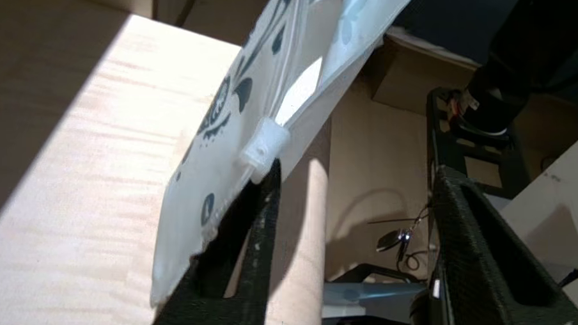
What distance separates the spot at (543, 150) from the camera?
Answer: around 1821 mm
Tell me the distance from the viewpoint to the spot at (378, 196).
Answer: around 1409 mm
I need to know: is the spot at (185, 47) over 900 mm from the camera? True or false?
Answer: false
